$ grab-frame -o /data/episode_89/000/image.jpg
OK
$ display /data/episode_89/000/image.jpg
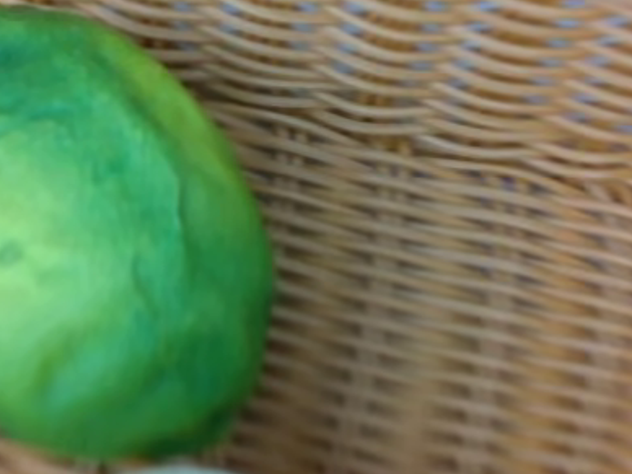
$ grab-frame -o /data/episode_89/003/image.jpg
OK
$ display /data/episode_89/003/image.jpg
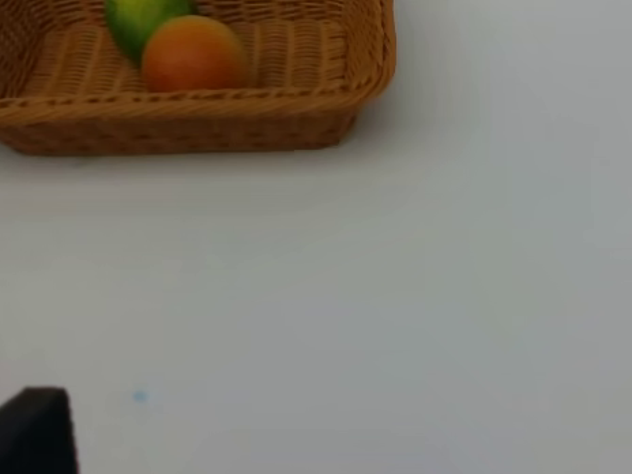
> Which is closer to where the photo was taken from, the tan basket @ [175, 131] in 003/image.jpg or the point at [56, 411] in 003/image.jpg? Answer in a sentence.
Looking at the tan basket @ [175, 131] in 003/image.jpg and the point at [56, 411] in 003/image.jpg, the camera sits closer to the point at [56, 411] in 003/image.jpg.
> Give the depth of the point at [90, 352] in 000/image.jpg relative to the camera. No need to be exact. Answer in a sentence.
The depth of the point at [90, 352] in 000/image.jpg is 167 millimetres.
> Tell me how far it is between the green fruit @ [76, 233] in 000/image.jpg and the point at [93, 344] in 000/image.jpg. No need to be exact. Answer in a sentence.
The Euclidean distance from the green fruit @ [76, 233] in 000/image.jpg to the point at [93, 344] in 000/image.jpg measures 19 millimetres.
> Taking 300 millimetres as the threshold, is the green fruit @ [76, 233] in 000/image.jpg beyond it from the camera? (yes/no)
No.
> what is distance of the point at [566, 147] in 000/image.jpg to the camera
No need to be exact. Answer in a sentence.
The point at [566, 147] in 000/image.jpg has a depth from the camera of 239 millimetres.
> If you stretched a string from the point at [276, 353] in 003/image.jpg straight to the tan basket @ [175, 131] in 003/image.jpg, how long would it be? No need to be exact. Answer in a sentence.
The tan basket @ [175, 131] in 003/image.jpg lies at a distance from the point at [276, 353] in 003/image.jpg of about 164 millimetres.
